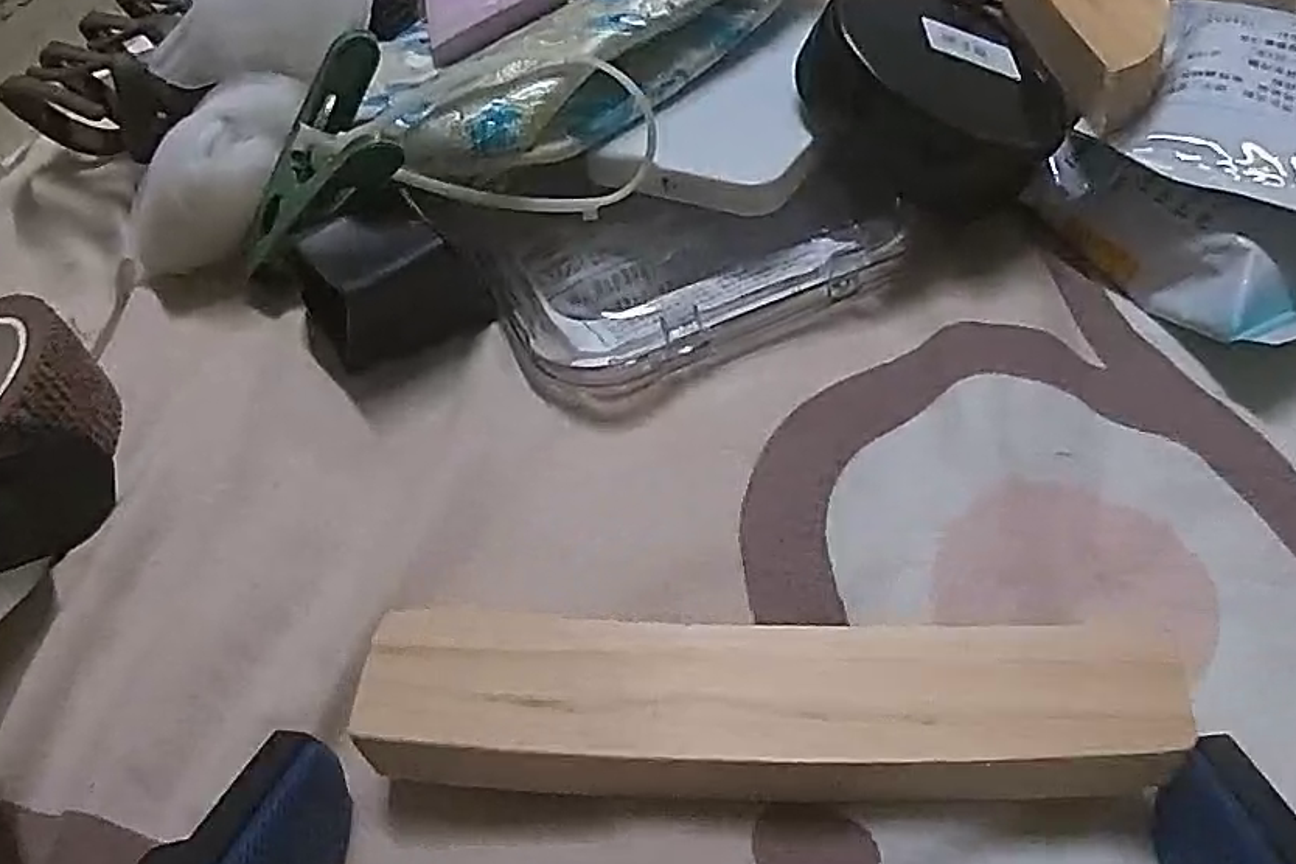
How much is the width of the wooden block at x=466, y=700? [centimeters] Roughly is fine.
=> 2cm
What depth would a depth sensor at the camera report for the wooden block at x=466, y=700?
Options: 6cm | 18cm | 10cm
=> 10cm
